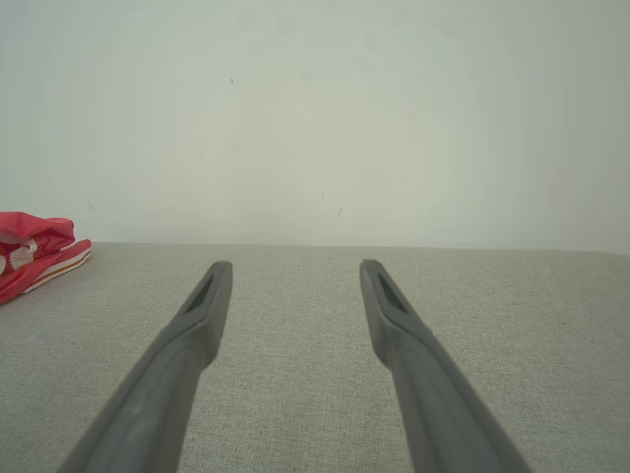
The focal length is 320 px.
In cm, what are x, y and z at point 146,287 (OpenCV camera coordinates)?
(-19.6, 6.0, 36.7)

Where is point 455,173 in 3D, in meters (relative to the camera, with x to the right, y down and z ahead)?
(0.237, -0.106, 0.543)

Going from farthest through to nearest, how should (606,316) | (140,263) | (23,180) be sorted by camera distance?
(23,180) → (140,263) → (606,316)

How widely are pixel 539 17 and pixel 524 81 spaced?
0.278 feet

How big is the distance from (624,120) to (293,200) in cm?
53.4

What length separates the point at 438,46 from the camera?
47.8 centimetres

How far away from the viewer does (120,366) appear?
10.20 inches

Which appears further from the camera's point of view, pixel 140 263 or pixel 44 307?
pixel 140 263

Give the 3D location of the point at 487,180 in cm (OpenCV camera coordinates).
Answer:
(28.9, -9.2, 54.0)

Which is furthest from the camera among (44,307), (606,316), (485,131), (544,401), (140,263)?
(485,131)

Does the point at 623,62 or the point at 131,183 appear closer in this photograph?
the point at 623,62

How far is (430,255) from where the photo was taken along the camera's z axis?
0.42 m

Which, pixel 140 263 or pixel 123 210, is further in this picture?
pixel 123 210

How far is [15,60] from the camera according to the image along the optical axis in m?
0.59

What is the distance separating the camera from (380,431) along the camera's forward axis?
0.20m

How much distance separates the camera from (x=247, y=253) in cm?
45.3

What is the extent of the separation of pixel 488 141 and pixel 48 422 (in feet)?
2.06

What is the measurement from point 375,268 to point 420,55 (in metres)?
0.50

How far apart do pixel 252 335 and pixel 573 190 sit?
55.7cm

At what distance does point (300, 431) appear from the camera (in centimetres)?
20.5

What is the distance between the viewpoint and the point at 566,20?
438 millimetres

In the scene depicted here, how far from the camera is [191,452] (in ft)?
0.65
